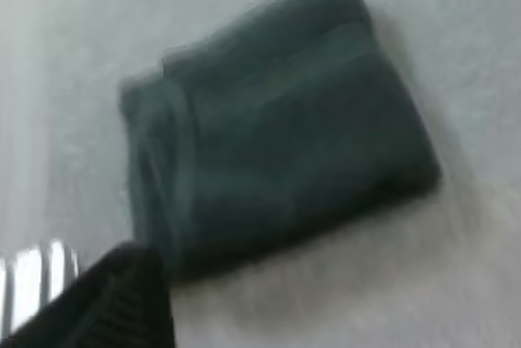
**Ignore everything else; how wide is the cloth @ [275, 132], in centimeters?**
15 cm

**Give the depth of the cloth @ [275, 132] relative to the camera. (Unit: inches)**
17 in

